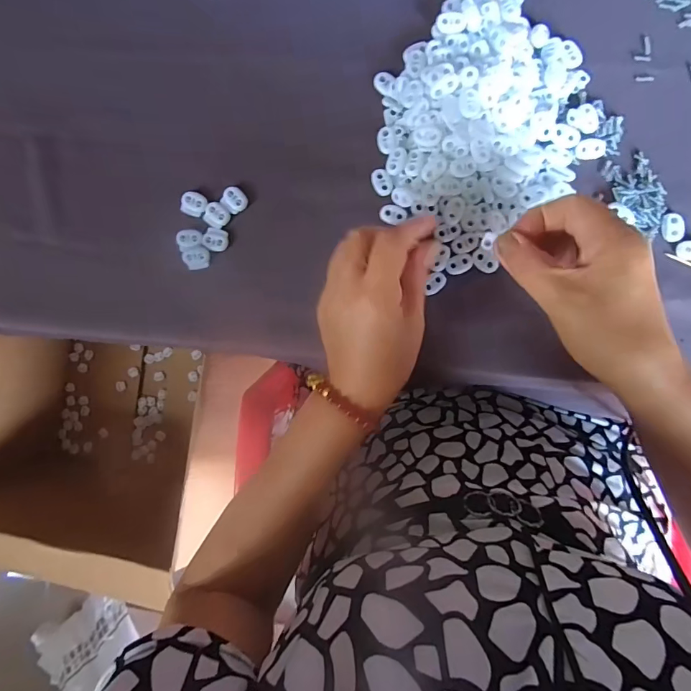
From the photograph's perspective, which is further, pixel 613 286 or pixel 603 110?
pixel 603 110

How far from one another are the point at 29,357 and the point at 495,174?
87.1 centimetres

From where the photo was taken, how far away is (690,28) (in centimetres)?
33.2

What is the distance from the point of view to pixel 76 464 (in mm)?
911

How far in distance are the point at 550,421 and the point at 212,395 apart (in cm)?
44.7

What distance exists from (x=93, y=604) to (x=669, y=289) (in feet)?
3.552

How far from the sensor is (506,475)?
35.8 centimetres

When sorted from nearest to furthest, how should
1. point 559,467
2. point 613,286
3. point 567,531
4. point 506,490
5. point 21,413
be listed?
point 613,286 → point 567,531 → point 506,490 → point 559,467 → point 21,413

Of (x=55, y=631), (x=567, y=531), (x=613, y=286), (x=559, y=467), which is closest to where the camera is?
(x=613, y=286)

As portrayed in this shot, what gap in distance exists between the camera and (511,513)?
1.017 ft

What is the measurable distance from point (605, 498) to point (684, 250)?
0.221m

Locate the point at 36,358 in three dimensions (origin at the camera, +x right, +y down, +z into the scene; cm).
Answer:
(-60.6, 2.3, 80.9)

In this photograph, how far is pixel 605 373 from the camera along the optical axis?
25.8 cm

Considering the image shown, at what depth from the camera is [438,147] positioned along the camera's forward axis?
33.4cm

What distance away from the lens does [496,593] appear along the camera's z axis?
0.746 feet

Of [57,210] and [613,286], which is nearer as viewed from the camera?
[613,286]

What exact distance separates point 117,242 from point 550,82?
394mm

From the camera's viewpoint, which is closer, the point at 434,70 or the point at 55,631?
the point at 434,70

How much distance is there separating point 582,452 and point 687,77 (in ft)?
1.074

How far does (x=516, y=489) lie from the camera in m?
0.348

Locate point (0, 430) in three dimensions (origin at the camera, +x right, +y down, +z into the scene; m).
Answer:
(-0.633, 0.155, 0.760)

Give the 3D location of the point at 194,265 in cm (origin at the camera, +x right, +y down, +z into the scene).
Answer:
(-13.1, -7.0, 35.7)

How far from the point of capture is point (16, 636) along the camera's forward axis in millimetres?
1077
